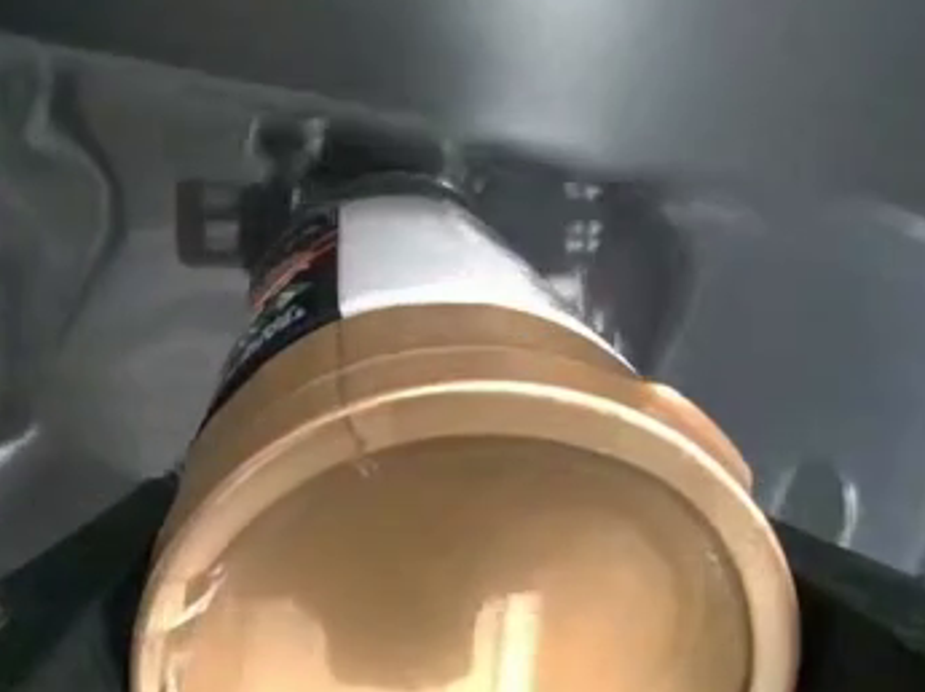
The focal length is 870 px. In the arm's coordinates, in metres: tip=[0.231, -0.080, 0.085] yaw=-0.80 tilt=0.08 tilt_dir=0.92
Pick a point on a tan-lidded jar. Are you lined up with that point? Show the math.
Tan-lidded jar: at (457, 620)
Going straight down, the gripper lands at: (427, 516)
Error right in the picture ≈ 0.001 m
Error up in the picture ≈ 0.004 m
Picture right, in the arm's axes = (cos(yaw), sin(yaw)) = (cos(-0.80), sin(-0.80)) = (0.697, -0.717)
Picture up, in the arm's axes = (-sin(yaw), cos(yaw)) = (0.717, 0.697)
Move = error right · picture right + error up · picture up = 0.001 · (0.697, -0.717) + 0.004 · (0.717, 0.697) = (0.004, 0.002) m
Target = tip + move = (0.231, -0.080) + (0.004, 0.002) = (0.235, -0.078) m
Length of the move = √(0.004² + 0.002²) = 0.004 m
Lined up (within 0.02 m)? 0.004 < 0.02, so yes
